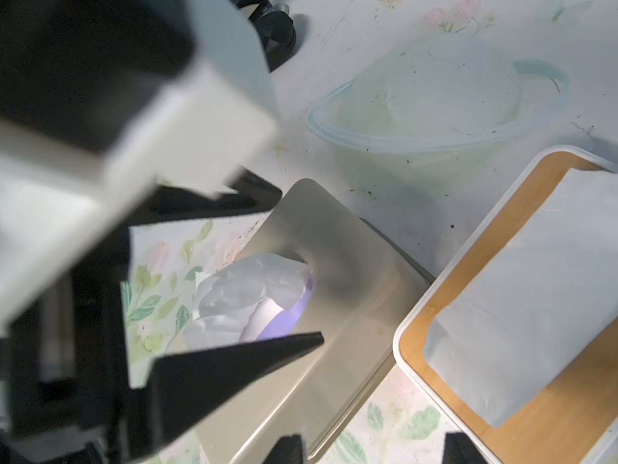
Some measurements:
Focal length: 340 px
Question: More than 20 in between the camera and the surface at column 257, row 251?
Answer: No.

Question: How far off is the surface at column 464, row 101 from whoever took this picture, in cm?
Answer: 33

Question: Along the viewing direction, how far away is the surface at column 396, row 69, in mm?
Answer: 386

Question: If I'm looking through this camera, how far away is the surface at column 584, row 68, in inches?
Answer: 11

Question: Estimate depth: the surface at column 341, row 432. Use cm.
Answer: 28

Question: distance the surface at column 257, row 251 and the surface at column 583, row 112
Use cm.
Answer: 29

